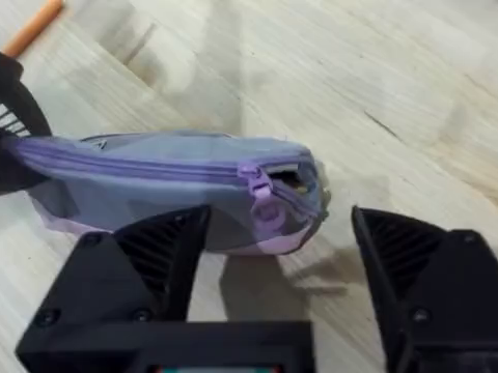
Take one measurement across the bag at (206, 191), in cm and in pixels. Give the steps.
Actual size ≈ 16.6 cm
Endpoints: (50, 177), (323, 202)
Size in the image = sqrt((323 - 50)^2 + (202 - 177)^2) = 274 px
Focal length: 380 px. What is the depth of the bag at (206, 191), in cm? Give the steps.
Depth = focal length * actual size / size in the image = 380 * 16.6 / 274 = 23.0 cm
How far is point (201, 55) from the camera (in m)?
0.324
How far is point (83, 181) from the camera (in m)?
0.221
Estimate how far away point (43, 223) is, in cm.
32.4
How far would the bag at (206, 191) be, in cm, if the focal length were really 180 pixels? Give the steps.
Depth = focal length * actual size / size in the image = 180 * 16.6 / 274 = 10.9 cm
